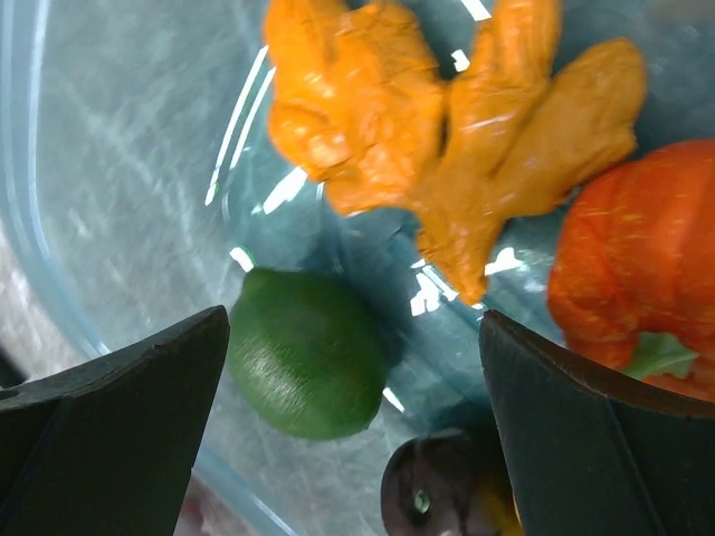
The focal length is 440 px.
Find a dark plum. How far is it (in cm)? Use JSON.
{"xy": [441, 491], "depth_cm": 17.8}
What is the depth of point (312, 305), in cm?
17.8
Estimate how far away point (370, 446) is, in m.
0.267
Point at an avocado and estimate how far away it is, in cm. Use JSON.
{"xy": [307, 352], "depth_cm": 17.3}
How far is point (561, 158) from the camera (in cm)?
12.6
